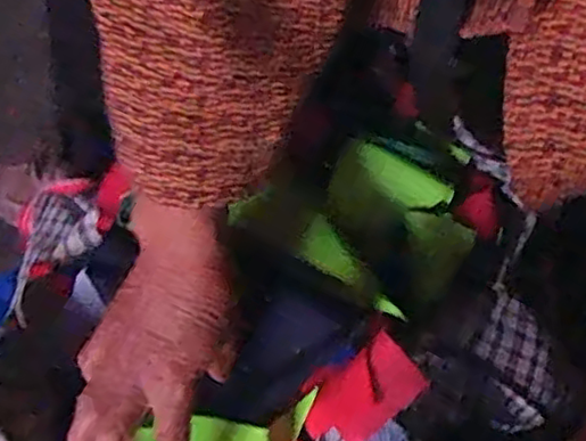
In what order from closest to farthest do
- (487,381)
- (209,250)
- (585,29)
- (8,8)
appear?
1. (585,29)
2. (209,250)
3. (487,381)
4. (8,8)

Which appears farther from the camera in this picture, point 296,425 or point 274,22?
point 296,425

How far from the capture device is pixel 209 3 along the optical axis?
342 mm

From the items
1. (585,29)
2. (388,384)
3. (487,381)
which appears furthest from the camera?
(487,381)

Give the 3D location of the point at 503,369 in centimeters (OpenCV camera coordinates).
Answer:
(16.0, 11.4, 54.3)

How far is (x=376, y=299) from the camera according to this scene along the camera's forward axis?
1.624ft

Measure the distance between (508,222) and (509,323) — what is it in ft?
0.26

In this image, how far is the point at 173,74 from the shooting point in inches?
14.03

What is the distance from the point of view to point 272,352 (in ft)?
1.60

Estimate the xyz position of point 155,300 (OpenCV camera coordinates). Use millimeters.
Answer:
(-77, 45, 413)

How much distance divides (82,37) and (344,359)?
1.661 feet

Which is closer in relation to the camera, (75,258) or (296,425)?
(296,425)

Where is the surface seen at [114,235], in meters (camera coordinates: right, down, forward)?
(-0.129, 0.011, 0.535)

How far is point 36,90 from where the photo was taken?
801 mm

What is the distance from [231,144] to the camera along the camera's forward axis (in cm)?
38.1

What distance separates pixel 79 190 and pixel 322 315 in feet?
0.85

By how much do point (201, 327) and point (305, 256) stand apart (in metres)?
0.11

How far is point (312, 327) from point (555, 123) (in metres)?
0.23

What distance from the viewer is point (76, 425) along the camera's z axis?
433mm

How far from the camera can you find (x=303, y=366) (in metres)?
0.49

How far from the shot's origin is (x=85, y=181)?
63.4 cm

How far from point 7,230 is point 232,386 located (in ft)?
1.32

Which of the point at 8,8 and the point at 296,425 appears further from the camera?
the point at 8,8
